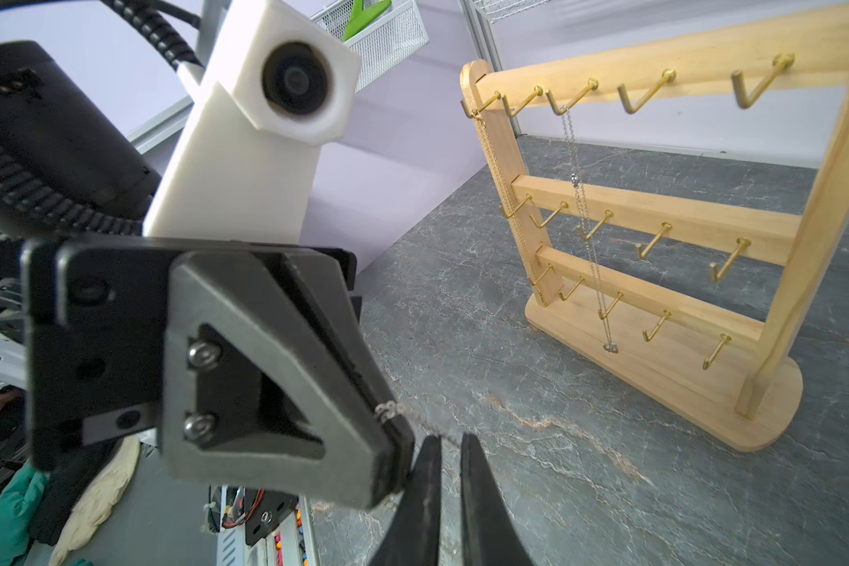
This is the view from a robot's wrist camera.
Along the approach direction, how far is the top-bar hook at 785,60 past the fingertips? Approx. 0.079 m.
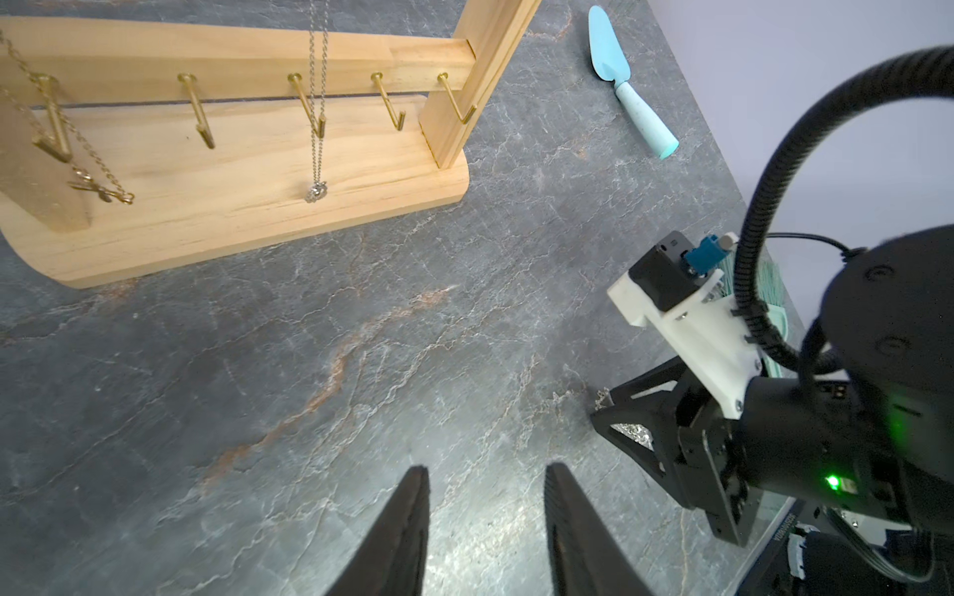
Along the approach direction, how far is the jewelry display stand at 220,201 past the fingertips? Approx. 0.132 m.
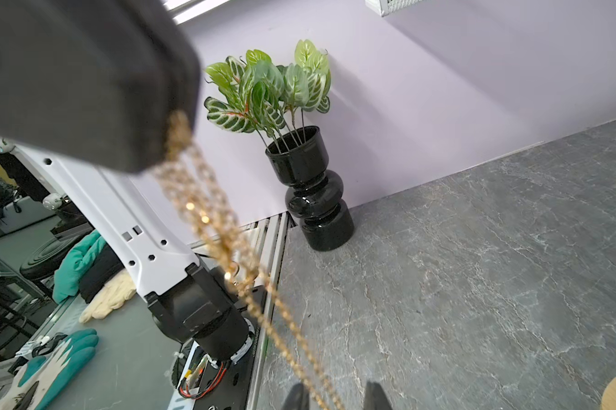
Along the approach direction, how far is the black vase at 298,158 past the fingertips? Approx. 0.379 m.
